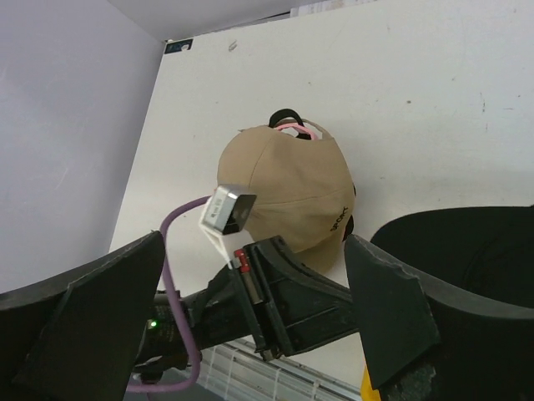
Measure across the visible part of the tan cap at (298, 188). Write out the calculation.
Actual span ≈ 18.7 cm
Edge pixels: (224, 151), (350, 214)
Span in the image = √((350 − 224)² + (214 − 151)²) = 141 px
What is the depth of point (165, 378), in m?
0.713
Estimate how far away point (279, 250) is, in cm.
30.7
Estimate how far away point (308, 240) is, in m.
0.413
